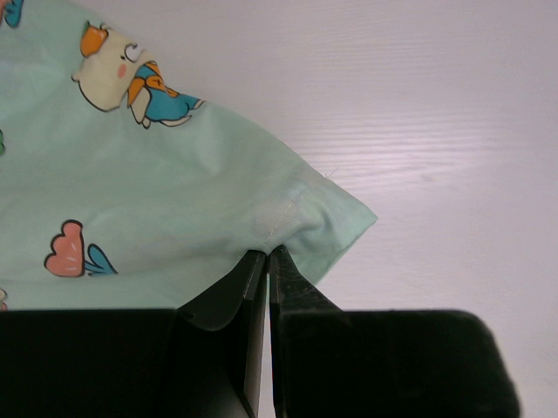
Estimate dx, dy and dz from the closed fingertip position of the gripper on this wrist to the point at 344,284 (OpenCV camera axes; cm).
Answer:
(5.1, 3.4, 9.3)

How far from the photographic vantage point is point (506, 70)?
0.23 metres

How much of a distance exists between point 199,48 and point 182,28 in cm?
1.9

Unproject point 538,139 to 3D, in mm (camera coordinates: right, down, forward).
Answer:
(177, -51, 233)

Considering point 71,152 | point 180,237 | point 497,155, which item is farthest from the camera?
point 497,155

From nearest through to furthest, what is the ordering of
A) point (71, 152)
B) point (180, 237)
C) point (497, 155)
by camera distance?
point (180, 237) → point (71, 152) → point (497, 155)

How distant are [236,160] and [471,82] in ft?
0.61

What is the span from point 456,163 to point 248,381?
21.5 cm

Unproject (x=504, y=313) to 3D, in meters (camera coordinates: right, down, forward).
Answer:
(0.157, 0.070, 0.238)

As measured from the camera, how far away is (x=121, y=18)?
24.4 cm

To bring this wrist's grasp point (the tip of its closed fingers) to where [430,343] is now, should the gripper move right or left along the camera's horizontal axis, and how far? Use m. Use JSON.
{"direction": "right", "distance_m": 0.020}

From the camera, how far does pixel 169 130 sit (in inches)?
6.06

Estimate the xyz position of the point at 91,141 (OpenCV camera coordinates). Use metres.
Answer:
(-0.094, -0.036, 0.168)

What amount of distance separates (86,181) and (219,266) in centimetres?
8.0

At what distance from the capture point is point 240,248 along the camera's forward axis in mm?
147

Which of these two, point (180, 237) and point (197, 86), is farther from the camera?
point (197, 86)

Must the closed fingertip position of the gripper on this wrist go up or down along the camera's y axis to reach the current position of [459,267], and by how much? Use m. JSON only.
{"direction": "down", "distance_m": 0.022}

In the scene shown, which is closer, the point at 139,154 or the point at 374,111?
the point at 139,154

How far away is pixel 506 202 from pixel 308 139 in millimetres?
145

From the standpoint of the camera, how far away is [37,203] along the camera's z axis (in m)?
0.17

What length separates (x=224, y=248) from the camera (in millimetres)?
149

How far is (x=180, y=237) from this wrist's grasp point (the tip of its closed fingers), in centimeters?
3.9

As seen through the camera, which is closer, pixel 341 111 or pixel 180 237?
pixel 180 237

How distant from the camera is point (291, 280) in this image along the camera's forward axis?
0.10m

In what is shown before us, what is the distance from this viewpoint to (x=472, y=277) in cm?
23.8

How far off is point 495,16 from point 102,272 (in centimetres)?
29.4

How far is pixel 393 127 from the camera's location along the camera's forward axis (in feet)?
0.78
